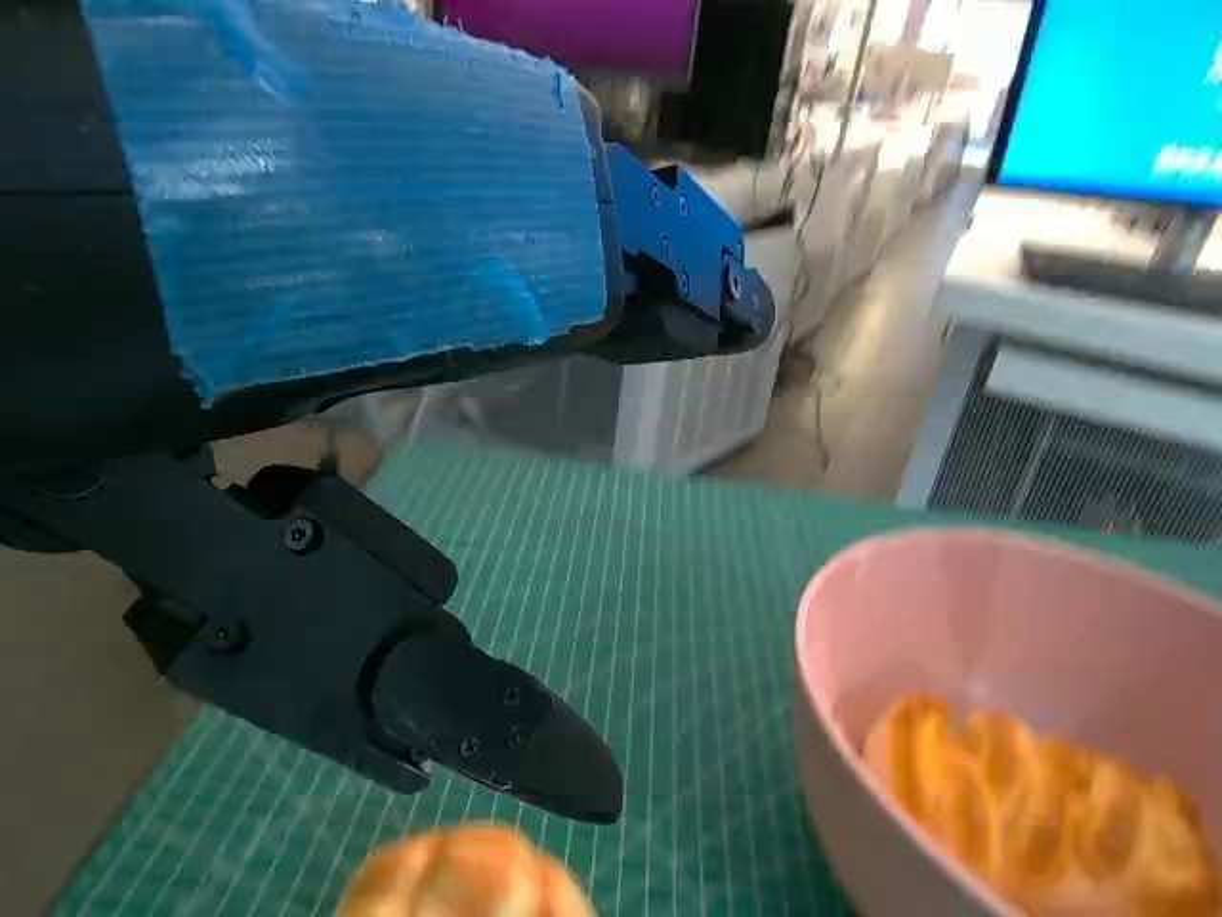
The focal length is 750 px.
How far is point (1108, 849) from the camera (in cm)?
23.2
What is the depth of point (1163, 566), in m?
0.483
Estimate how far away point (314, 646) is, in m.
0.086
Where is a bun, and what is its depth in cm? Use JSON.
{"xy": [463, 877], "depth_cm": 20.4}
